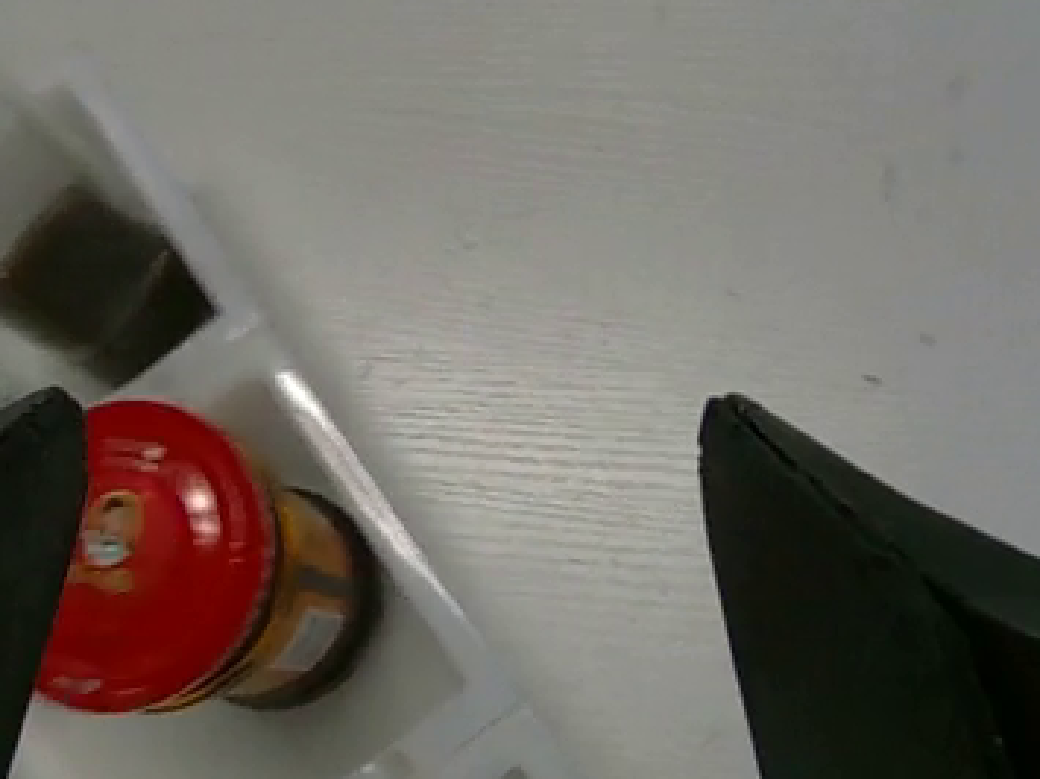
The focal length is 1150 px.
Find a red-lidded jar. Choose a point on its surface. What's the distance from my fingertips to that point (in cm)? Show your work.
Where the fingertips would meet: at (391, 417), depth ≈ 14.9 cm
Red-lidded jar: at (221, 581), depth ≈ 23.9 cm
Ahead = object depth - fingertip depth = 23.9 - 14.9 = 9.0 cm
Right of the fingertips ≈ -3.9 cm
Down from the fingertips ≈ 4.4 cm
Distance = √(ahead² + right² + down²) = √(9.0² + (-3.9)² + 4.4²) = 10.8 cm
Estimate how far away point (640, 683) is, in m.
0.346
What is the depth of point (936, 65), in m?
0.396
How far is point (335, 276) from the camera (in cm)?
40.8
